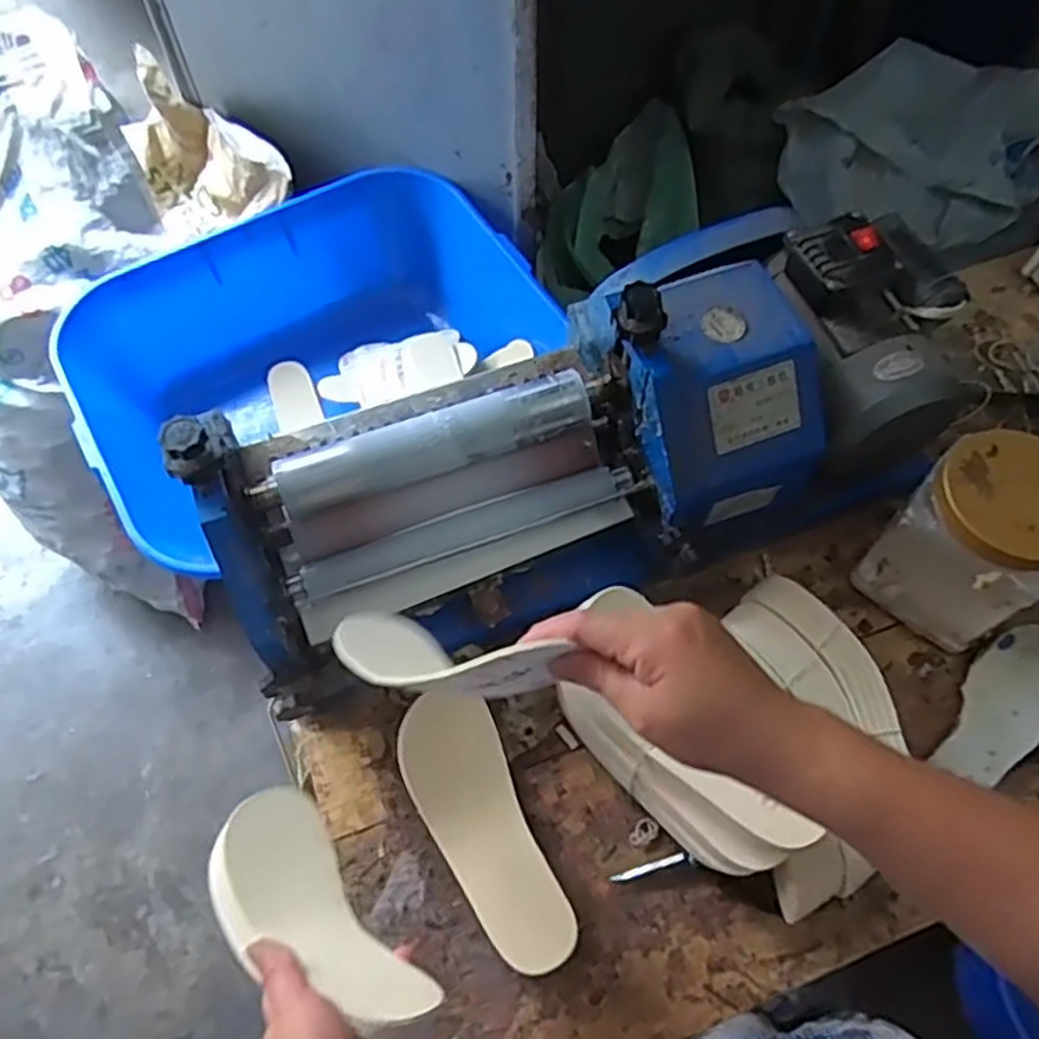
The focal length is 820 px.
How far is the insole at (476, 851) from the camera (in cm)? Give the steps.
Edge pixels: (424, 693), (543, 975)
Actual size ≈ 24.0 cm
Size in the image = √((543 − 424)² + (975 − 693)²) = 306 px
Depth = focal length × actual size ÷ size in the image = 820 × 24.0 ÷ 306 = 64.3 cm
